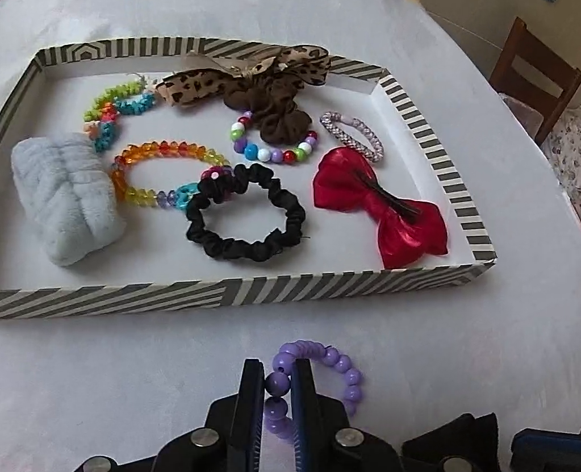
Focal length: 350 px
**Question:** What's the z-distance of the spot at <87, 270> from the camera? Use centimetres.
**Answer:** 16.5 centimetres

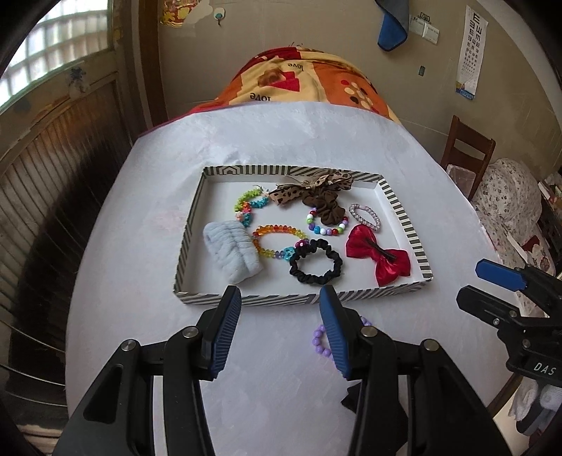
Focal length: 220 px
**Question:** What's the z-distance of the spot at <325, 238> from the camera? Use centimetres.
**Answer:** 31.3 centimetres

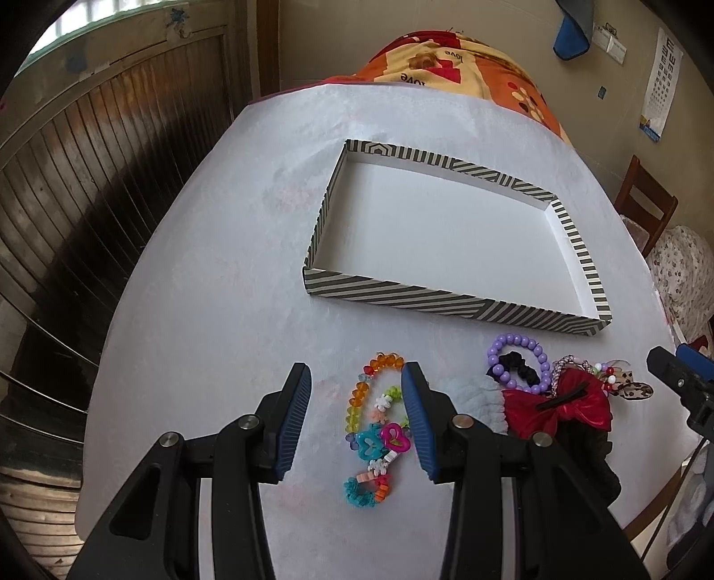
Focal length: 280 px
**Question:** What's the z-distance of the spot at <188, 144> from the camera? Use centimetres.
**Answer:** 41.2 centimetres

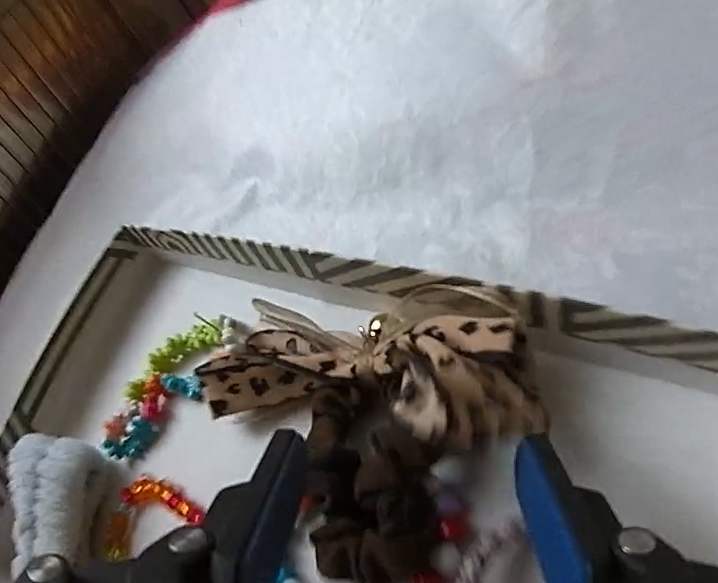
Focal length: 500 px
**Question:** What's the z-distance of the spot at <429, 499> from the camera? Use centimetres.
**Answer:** 14.8 centimetres

